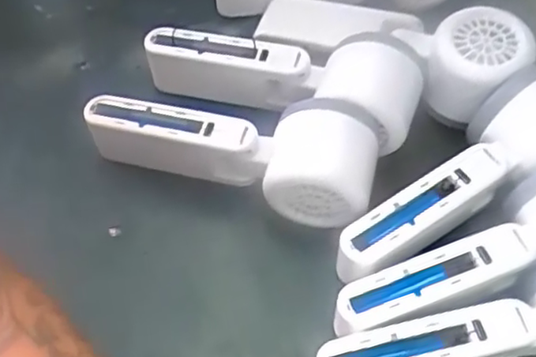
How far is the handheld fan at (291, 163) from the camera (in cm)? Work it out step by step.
Edges: (84, 119), (373, 178)
Real span ≈ 17.1 cm
Span in the image = √((373 − 84)² + (178 − 119)²) = 295 px
Focal length ≈ 630 px
Distance = focal length × real span ÷ span in the image = 630 × 17.1 ÷ 295 = 36.5 cm
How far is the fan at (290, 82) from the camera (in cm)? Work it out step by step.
Edges: (146, 34), (415, 111)
Real span ≈ 17.1 cm
Span in the image = √((415 − 146)² + (111 − 34)²) = 280 px
Distance = focal length × real span ÷ span in the image = 630 × 17.1 ÷ 280 = 38.5 cm
